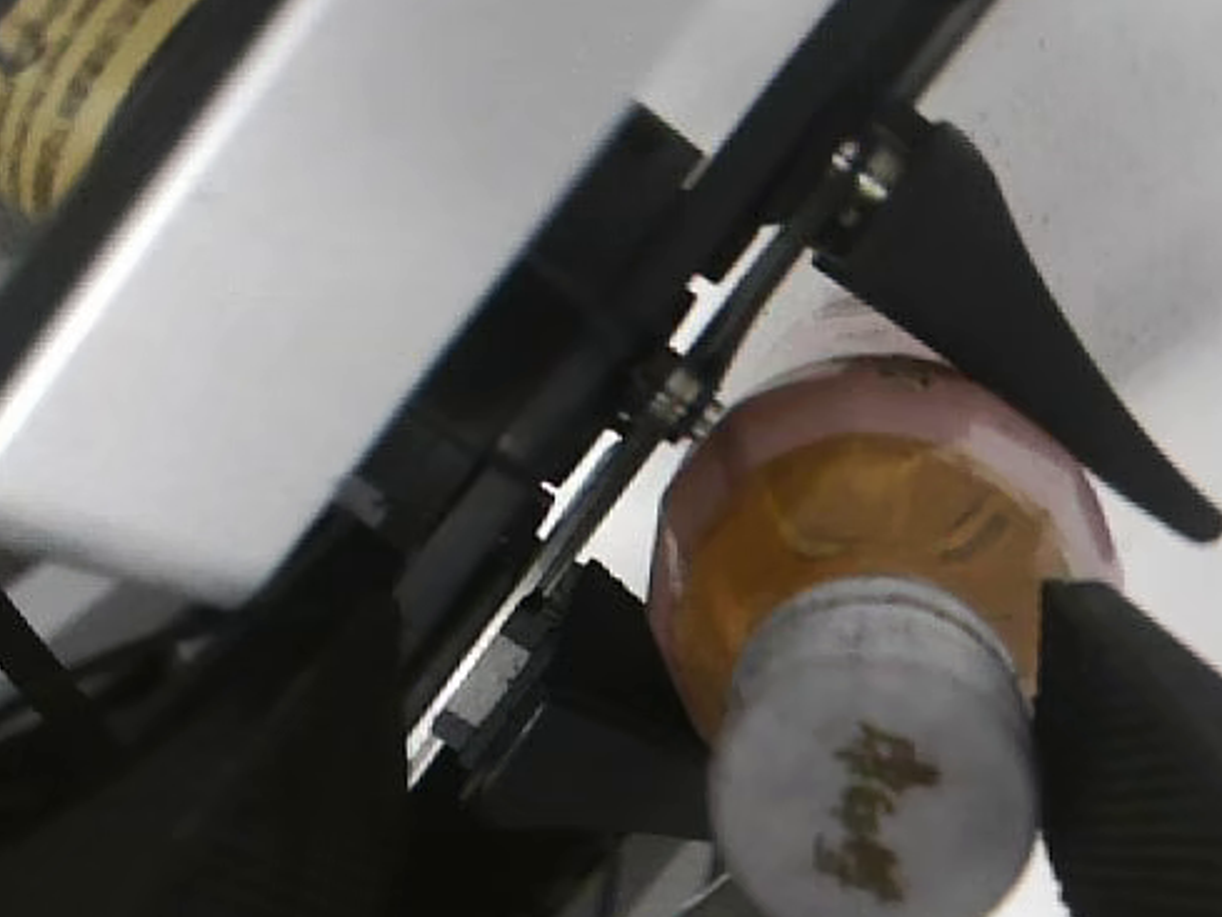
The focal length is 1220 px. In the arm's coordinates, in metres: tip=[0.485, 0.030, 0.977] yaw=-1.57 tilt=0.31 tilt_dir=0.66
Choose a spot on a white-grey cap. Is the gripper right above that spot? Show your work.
White-grey cap: pixel (873, 783)
Going straight down, the gripper lands at: (726, 683)
Error right in the image ≈ 0.015 m
Error up in the image ≈ -0.003 m
Image right, in the arm's axes = (cos(yaw), sin(yaw)) = (cos(-1.57), sin(-1.57)) = (0.001, -1.000)
Image up, in the arm's axes = (-sin(yaw), cos(yaw)) = (1.000, 0.001)
Move = error right × image right + error up × image up = 0.015 × (0.001, -1.000) + (-0.003) × (1.000, 0.001) = (-0.003, -0.015) m
Target = tip + move = (0.485, 0.030) + (-0.003, -0.015) = (0.482, 0.015) m
Length of the move = √((-0.003)² + (-0.015)²) = 0.015 m
Lined up (within 0.02 m)? 0.015 < 0.02, so yes
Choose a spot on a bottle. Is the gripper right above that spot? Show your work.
Bottle: pixel (868, 528)
Going straight down, the gripper lands at: (726, 683)
Error right in the image ≈ 0.013 m
Error up in the image ≈ 0.010 m
Image right, in the arm's axes = (cos(yaw), sin(yaw)) = (cos(-1.57), sin(-1.57)) = (0.001, -1.000)
Image up, in the arm's axes = (-sin(yaw), cos(yaw)) = (1.000, 0.001)
Move = error right × image right + error up × image up = 0.013 × (0.001, -1.000) + 0.010 × (1.000, 0.001) = (0.010, -0.013) m
Target = tip + move = (0.485, 0.030) + (0.010, -0.013) = (0.495, 0.017) m
Length of the move = √(0.010² + (-0.013)²) = 0.016 m
Lined up (within 0.02 m)? 0.016 < 0.02, so yes
